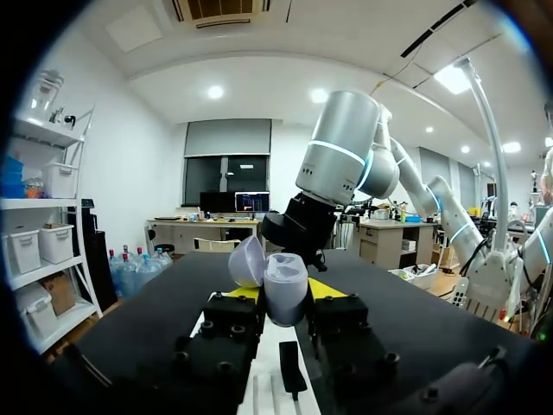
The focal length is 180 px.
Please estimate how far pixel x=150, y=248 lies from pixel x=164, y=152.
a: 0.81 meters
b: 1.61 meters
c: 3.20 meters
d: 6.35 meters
b
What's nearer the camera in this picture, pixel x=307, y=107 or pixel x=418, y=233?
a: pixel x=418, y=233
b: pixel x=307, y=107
a
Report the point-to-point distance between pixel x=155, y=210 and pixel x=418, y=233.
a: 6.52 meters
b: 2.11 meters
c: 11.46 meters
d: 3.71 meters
d
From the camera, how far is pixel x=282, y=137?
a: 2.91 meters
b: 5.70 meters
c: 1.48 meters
a
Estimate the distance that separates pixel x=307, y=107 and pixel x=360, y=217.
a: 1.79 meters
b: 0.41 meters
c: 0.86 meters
a
